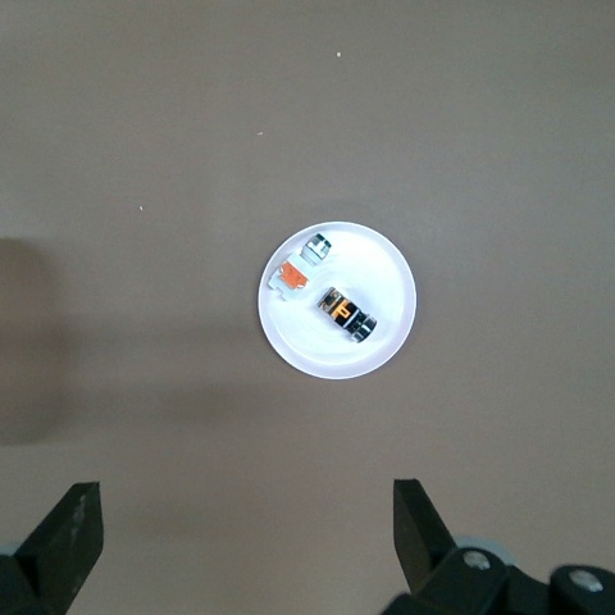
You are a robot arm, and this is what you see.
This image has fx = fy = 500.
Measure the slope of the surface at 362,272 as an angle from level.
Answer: 4°.
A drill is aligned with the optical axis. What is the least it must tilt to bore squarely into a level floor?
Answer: 5°.
